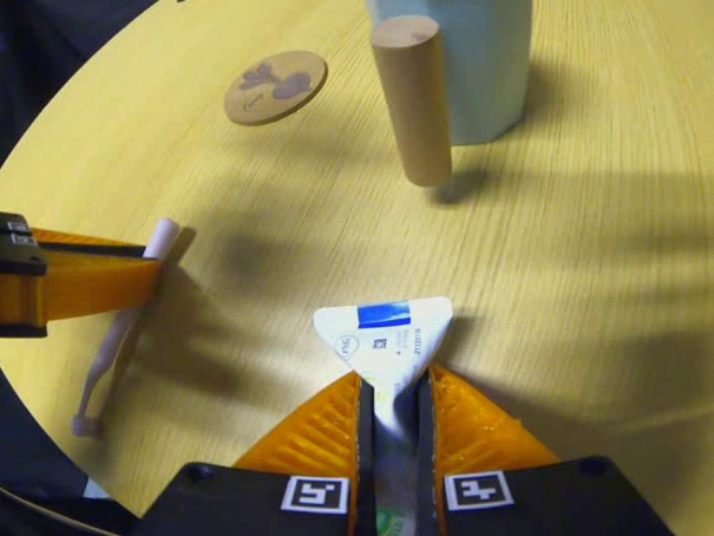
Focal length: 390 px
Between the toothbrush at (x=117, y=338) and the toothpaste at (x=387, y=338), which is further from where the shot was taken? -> The toothbrush
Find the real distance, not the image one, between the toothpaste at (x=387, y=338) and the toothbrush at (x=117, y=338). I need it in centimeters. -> About 18.2 cm
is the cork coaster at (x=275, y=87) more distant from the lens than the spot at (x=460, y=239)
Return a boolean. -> True
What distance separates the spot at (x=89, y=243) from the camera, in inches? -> About 6.6 in
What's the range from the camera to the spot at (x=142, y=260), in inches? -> About 7.6 in
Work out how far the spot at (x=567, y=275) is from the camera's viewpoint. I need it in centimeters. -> About 15.0 cm
